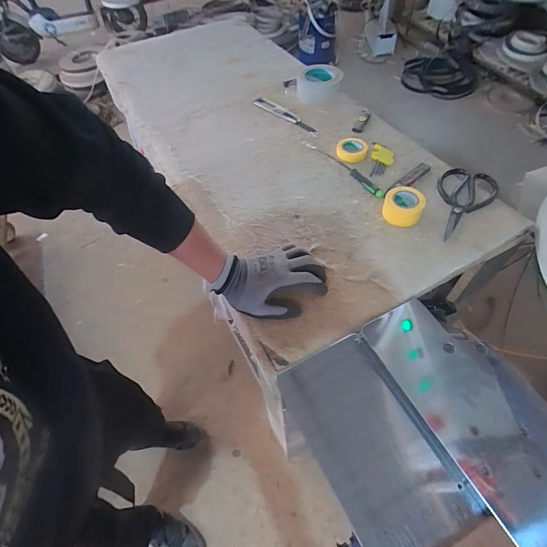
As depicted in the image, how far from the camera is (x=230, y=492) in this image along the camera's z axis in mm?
1220

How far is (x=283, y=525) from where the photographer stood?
114.3 cm

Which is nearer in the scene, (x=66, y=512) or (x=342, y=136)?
(x=66, y=512)

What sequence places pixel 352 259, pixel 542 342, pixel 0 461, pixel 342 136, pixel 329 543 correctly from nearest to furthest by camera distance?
pixel 0 461 → pixel 352 259 → pixel 342 136 → pixel 329 543 → pixel 542 342

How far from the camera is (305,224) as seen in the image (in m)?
0.621

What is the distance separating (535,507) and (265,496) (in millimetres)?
1041

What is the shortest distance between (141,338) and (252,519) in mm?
879

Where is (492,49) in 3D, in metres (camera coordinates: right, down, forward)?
(1.409, -1.438, 2.192)

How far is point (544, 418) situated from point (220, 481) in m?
1.159

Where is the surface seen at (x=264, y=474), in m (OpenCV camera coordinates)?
(-0.034, 0.729, 1.238)

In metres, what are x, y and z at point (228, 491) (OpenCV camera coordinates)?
(-0.162, 0.780, 1.223)

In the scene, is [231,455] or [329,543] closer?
[329,543]

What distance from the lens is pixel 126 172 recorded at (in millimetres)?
392

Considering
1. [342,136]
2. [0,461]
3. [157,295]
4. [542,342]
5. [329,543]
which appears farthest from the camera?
[157,295]

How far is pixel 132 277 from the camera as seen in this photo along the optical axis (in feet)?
5.779

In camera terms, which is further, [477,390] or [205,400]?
[205,400]

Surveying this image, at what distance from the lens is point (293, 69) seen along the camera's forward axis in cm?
94.5

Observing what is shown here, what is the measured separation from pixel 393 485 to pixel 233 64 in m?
1.105

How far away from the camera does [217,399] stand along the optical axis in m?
1.411

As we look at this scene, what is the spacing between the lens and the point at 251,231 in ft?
2.026

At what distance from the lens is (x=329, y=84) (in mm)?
849

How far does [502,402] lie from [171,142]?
78.2cm

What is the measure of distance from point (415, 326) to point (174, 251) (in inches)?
23.74
